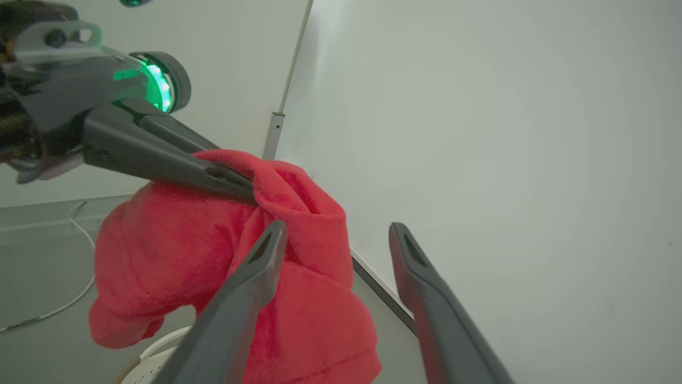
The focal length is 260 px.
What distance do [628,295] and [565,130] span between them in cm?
25.1

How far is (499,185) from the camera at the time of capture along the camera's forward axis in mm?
444

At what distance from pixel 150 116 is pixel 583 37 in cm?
51.9

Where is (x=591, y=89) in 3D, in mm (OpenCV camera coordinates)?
(348, -169, 342)

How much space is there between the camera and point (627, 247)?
339mm

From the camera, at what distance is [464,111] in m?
0.468

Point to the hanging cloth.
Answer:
[176,250]

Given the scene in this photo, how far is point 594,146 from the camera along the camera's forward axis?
0.349m

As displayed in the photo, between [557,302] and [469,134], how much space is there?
0.313 meters

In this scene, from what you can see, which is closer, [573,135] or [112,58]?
[112,58]

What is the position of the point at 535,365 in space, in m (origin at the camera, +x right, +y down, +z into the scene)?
(0.339, 0.266, 0.436)

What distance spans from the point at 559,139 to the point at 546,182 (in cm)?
6.6

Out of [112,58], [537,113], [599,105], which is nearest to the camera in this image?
[112,58]

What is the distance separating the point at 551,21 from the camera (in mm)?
360

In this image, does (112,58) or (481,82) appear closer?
(112,58)

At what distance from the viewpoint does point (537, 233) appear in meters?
0.413

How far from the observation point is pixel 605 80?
33.0cm

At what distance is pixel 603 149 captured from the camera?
1.121ft
